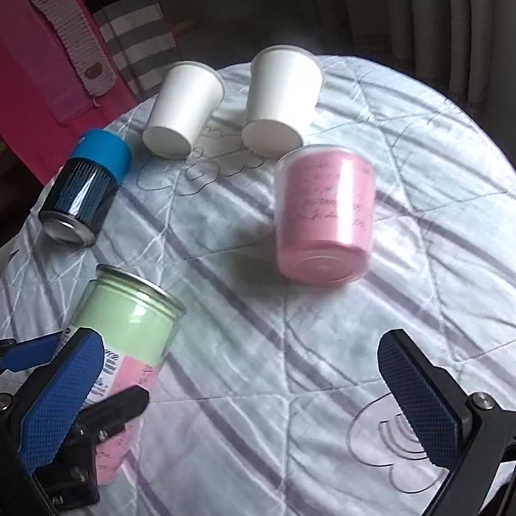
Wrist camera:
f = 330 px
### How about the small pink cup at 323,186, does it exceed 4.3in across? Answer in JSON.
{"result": false}

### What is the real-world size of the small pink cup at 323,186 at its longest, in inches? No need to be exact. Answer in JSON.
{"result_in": 3}

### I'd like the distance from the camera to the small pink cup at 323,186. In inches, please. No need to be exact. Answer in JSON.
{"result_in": 7}

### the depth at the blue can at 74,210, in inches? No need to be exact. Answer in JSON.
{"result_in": 10}

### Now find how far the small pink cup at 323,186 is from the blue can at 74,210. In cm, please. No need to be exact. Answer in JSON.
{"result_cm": 21}

